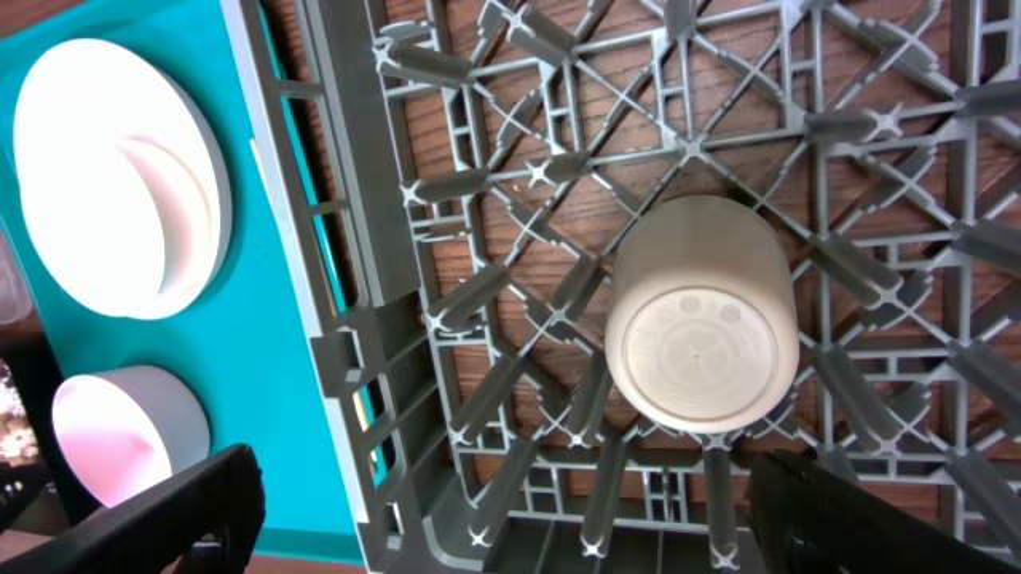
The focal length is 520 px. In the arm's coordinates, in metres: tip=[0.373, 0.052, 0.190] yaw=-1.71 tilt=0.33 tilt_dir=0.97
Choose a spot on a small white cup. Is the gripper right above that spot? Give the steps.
Small white cup: pixel (704, 319)
Spot straight below the gripper: (615, 255)
Offset right in the image ≈ 0.037 m
Offset up in the image ≈ 0.007 m (as if seen from straight overhead; perspective puts the point's pixel below the landing spot)
Image right, in the arm's axes = (cos(yaw), sin(yaw)) = (cos(-1.71), sin(-1.71)) = (-0.139, -0.990)
Image up, in the arm's axes = (-sin(yaw), cos(yaw)) = (0.990, -0.139)
Move = offset right · image right + offset up · image up = 0.037 · (-0.139, -0.990) + 0.007 · (0.990, -0.139) = (0.002, -0.038) m
Target = tip + move = (0.373, 0.052) + (0.002, -0.038) = (0.375, 0.014) m
Distance to move = √(0.002² + (-0.038)²) = 0.038 m
Lined up (within 0.02 m)? 0.038 ≥ 0.02, so no
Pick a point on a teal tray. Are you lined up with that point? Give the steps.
Teal tray: pixel (232, 348)
Spot straight below the gripper: (615, 255)
Offset right in the image ≈ -0.273 m
Offset up in the image ≈ -0.093 m
Image right, in the arm's axes = (cos(yaw), sin(yaw)) = (cos(-1.71), sin(-1.71)) = (-0.139, -0.990)
Image up, in the arm's axes = (-sin(yaw), cos(yaw)) = (0.990, -0.139)
Move = offset right · image right + offset up · image up = -0.273 · (-0.139, -0.990) + (-0.093) · (0.990, -0.139) = (-0.054, 0.283) m
Target = tip + move = (0.373, 0.052) + (-0.054, 0.283) = (0.319, 0.335) m
Distance to move = √((-0.054)² + 0.283²) = 0.288 m
Lined up (within 0.02 m)? 0.288 ≥ 0.02, so no
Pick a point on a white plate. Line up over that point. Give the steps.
White plate: pixel (98, 98)
Spot straight below the gripper: (615, 255)
Offset right in the image ≈ -0.318 m
Offset up in the image ≈ 0.081 m
Image right, in the arm's axes = (cos(yaw), sin(yaw)) = (cos(-1.71), sin(-1.71)) = (-0.139, -0.990)
Image up, in the arm's axes = (-sin(yaw), cos(yaw)) = (0.990, -0.139)
Move = offset right · image right + offset up · image up = -0.318 · (-0.139, -0.990) + 0.081 · (0.990, -0.139) = (0.124, 0.304) m
Target = tip + move = (0.373, 0.052) + (0.124, 0.304) = (0.497, 0.356) m
Distance to move = √(0.124² + 0.304²) = 0.328 m
Lined up to begin with (within 0.02 m)? 0.328 ≥ 0.02, so no
